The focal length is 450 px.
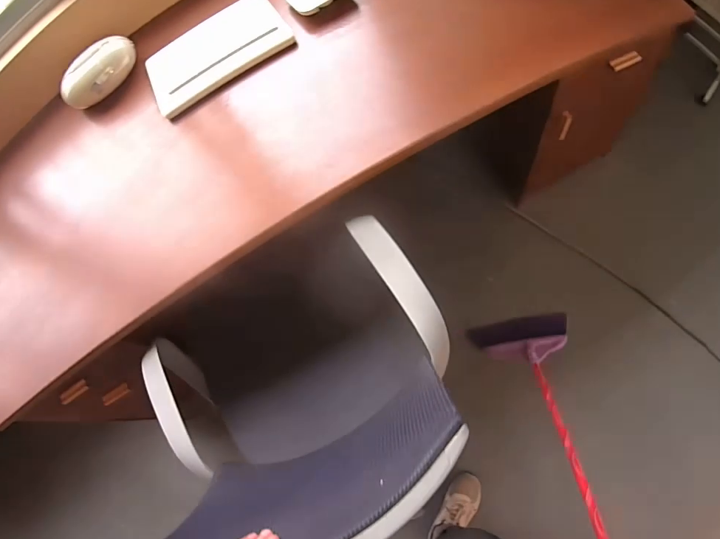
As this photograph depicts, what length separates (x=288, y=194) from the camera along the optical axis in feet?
2.62

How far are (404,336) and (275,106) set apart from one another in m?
0.51

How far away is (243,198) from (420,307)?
1.222 feet

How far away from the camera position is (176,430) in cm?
76.2

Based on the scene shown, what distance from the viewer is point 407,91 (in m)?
0.80

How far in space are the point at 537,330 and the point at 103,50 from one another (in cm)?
148.1

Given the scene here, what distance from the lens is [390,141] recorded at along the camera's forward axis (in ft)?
2.58

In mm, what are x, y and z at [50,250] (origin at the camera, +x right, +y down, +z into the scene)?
(-699, -52, 849)

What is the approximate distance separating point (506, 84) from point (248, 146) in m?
0.50

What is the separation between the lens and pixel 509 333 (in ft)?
4.59

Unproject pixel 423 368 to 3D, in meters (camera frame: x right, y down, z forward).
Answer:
(0.105, 0.163, 0.729)

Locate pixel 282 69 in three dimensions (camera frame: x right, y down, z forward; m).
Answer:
(-0.161, -0.419, 0.869)

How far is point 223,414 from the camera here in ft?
3.11

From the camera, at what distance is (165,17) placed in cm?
97.9

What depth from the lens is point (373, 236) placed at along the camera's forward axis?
0.79 meters

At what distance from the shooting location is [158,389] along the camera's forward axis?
2.575 feet

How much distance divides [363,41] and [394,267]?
48.5cm
